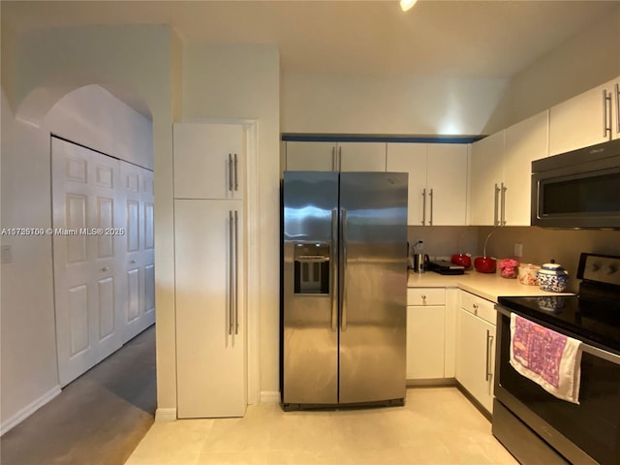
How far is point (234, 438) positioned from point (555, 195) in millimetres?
2456

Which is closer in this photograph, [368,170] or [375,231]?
[375,231]

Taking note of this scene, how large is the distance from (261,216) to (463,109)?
6.76 feet

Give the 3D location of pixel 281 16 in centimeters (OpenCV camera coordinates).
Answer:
(-18, -137, 190)

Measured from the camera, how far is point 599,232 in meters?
1.89

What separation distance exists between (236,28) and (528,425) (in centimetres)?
300

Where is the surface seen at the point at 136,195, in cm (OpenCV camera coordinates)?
(-200, -43, 345)

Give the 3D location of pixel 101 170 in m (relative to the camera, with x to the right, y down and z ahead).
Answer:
(-2.00, -0.59, 2.87)

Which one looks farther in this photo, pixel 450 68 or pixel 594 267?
pixel 450 68

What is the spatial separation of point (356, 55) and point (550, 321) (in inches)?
85.4

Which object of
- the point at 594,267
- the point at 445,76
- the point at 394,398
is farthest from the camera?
the point at 445,76

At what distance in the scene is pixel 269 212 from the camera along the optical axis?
7.36ft

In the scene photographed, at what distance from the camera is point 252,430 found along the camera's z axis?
1.98 metres

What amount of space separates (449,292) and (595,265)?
2.91 ft

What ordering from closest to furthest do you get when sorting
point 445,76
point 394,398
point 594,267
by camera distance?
point 594,267 → point 394,398 → point 445,76

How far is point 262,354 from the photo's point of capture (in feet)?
7.51

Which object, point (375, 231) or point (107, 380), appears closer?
point (375, 231)

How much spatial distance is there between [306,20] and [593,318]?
233 centimetres

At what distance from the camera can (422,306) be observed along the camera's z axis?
93.7 inches

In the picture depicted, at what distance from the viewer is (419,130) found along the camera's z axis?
271 cm

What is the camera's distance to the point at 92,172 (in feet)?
9.06

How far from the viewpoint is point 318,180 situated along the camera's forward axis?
2084 mm

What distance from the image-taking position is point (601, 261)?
1.81 m
